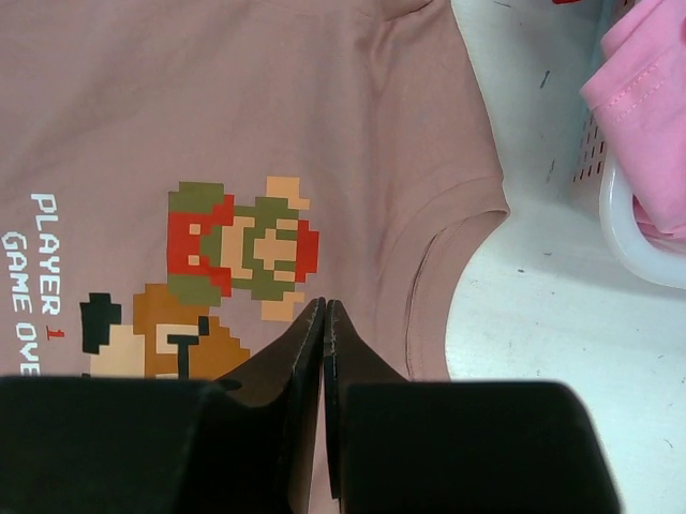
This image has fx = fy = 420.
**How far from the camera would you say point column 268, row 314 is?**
Approx. 283 mm.

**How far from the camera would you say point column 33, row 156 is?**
Approx. 268 mm.

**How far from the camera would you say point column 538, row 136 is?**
Approx. 276 mm.

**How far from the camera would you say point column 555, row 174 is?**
Approx. 279 mm.

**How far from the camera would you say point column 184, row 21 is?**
Approx. 262 mm.

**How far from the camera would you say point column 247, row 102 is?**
Approx. 269 mm.

